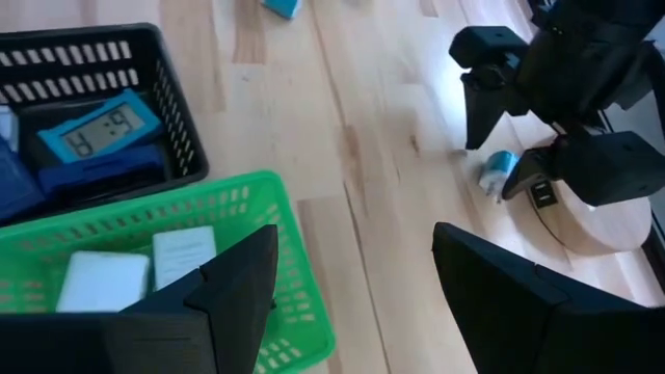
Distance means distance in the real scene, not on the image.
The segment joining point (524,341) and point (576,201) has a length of 335mm.
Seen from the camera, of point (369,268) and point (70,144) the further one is point (369,268).
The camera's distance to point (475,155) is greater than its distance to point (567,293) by 289mm.
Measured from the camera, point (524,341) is 66mm away.
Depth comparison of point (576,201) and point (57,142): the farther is point (576,201).
